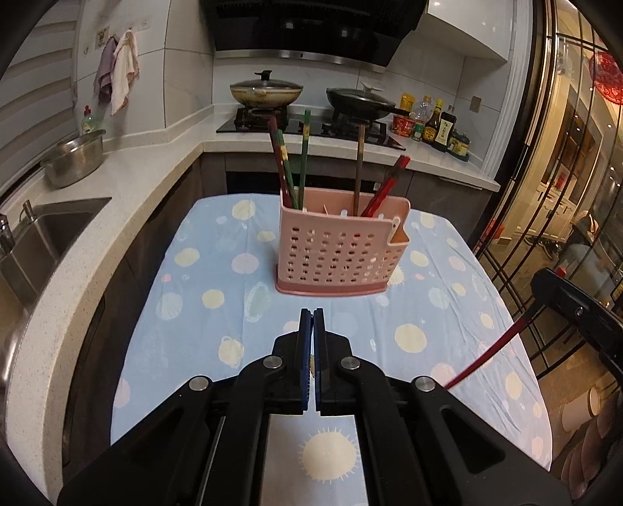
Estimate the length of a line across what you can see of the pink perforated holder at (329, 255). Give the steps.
True size ≈ 15.6 cm
Opposite edges: (340, 295), (347, 191)
Size in pixels = √((347 - 340)² + (295 - 191)²) = 104 px
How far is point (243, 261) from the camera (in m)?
0.388
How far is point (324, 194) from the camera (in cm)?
31.5
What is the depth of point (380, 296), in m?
0.377
